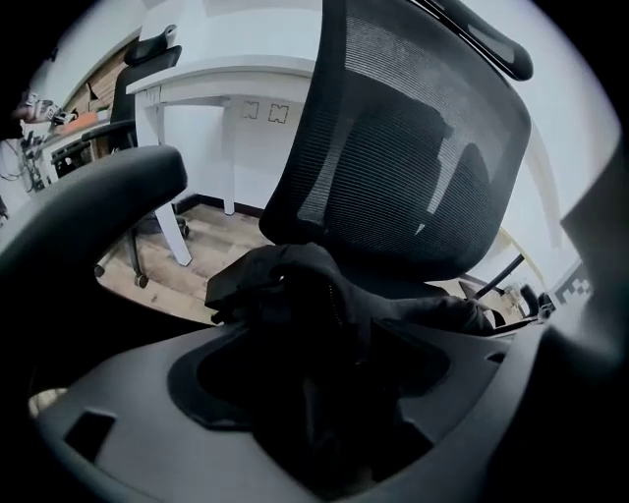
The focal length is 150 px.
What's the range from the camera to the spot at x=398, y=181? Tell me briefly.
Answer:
The spot at x=398, y=181 sits 17.4cm from the camera.
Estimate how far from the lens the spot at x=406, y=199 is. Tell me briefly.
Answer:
The spot at x=406, y=199 lies at roughly 18.8cm from the camera.
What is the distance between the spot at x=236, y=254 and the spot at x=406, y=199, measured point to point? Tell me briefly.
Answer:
As the crow flies, the spot at x=236, y=254 to the spot at x=406, y=199 is 75.0cm.
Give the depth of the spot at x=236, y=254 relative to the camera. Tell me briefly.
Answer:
The spot at x=236, y=254 lies at roughly 70.8cm from the camera.
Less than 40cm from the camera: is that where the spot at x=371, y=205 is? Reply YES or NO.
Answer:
YES
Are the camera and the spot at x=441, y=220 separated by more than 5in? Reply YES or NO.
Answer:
YES
